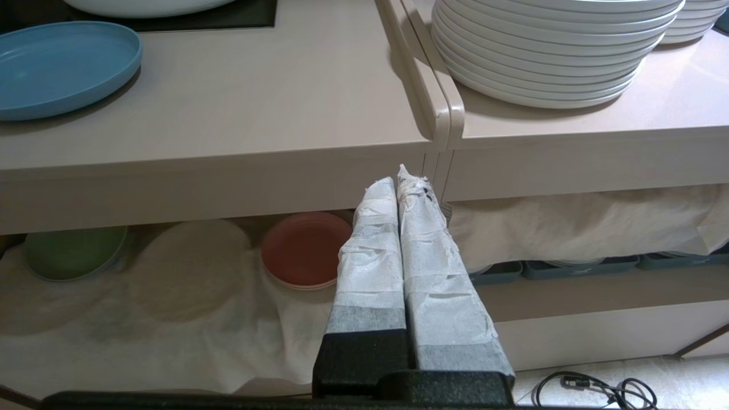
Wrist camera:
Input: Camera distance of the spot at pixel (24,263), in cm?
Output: Roughly 72.4 cm.
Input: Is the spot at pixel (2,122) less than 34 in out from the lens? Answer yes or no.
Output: Yes.
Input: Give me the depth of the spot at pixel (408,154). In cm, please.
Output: Roughly 34.9 cm.
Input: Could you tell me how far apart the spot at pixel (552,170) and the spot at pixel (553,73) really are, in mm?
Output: Roughly 103 mm.
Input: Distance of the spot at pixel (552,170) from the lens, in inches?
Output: Roughly 15.3 in.
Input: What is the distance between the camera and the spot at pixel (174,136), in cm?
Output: Roughly 34.5 cm.
